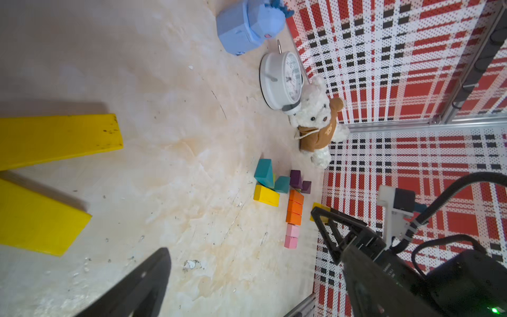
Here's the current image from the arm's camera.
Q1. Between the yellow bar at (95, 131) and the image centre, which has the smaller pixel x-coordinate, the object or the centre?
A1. The object.

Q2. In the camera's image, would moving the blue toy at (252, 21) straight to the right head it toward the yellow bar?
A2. No.

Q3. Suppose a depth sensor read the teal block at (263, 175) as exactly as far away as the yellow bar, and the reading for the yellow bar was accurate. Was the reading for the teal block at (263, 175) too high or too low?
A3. Too low.

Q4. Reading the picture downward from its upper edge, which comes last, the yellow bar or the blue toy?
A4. The yellow bar.

